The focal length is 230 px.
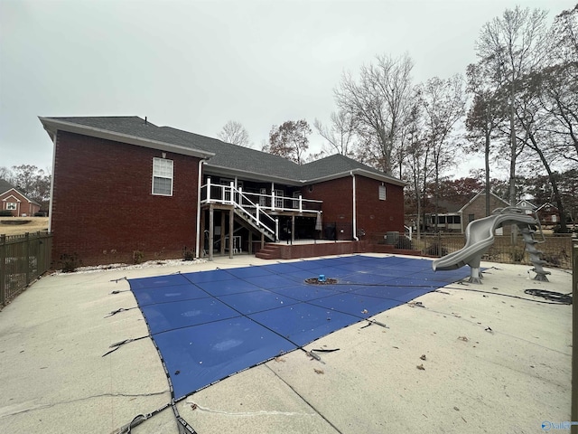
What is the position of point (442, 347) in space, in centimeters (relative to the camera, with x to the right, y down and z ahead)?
(203, 172, 309)

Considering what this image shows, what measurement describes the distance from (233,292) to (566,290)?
8607mm

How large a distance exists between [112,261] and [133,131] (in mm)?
5529

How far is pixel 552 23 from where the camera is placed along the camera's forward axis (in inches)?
668

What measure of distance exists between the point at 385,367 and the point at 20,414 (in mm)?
3353

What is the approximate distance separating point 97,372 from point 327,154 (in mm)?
31094

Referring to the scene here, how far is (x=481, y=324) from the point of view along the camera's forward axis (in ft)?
12.9

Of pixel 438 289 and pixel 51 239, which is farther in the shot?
pixel 51 239

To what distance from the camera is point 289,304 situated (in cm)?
490

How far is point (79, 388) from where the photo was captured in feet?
7.45

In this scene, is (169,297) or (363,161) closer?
(169,297)

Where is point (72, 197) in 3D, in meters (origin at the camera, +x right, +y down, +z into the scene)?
(-8.20, -0.74, 8.88)

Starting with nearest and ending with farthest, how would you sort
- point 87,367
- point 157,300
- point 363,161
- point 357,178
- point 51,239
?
point 87,367 → point 157,300 → point 51,239 → point 357,178 → point 363,161

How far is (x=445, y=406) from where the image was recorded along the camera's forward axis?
6.60 feet

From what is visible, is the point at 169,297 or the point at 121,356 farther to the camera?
the point at 169,297

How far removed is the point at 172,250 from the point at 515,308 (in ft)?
38.5

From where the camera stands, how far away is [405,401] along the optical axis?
2066 mm

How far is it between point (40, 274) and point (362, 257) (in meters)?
13.0

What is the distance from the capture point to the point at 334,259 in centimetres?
1198

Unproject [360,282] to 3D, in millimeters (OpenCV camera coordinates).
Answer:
(2111, 1925, 6887)

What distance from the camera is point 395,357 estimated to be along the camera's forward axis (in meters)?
2.83

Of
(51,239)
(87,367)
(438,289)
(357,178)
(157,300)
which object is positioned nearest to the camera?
(87,367)

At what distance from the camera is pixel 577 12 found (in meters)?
16.4
